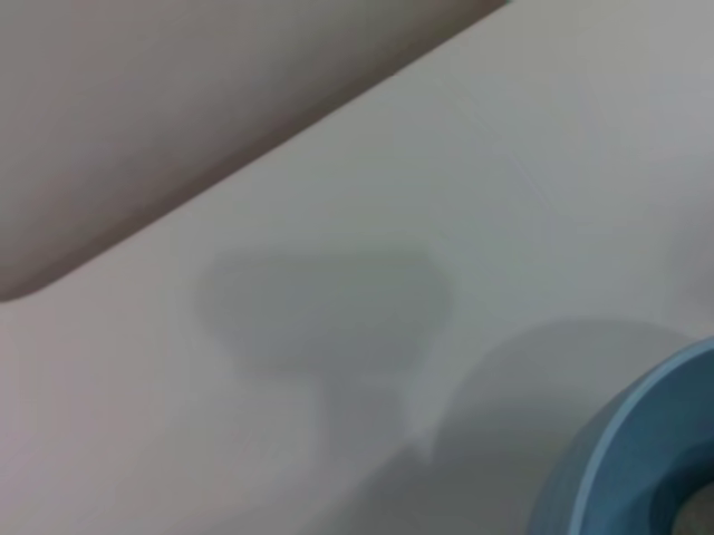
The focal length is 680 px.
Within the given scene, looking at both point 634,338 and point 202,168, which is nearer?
point 634,338

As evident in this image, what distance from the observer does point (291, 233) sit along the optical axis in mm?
297

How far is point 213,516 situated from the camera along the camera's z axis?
0.250 m

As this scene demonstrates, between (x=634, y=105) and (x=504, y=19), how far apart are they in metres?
0.077

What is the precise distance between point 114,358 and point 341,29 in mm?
184

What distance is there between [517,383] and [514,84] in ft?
0.480

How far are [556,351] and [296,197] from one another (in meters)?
0.129

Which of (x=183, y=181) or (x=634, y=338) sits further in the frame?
(x=183, y=181)

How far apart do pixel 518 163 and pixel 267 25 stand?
126 mm

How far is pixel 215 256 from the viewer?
0.964 ft

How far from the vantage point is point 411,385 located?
26.7cm

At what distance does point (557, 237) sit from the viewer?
0.954 feet

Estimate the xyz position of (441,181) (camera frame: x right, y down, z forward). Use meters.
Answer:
(0.041, -0.040, 0.305)

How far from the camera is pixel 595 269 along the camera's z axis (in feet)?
0.932

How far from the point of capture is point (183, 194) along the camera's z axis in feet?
1.129

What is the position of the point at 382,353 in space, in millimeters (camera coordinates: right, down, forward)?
(13, 34, 273)

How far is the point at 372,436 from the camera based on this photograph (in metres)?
0.259

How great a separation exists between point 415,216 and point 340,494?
120mm

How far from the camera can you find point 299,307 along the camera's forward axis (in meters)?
0.283

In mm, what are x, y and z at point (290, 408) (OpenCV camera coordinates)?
(-23, 54, 265)
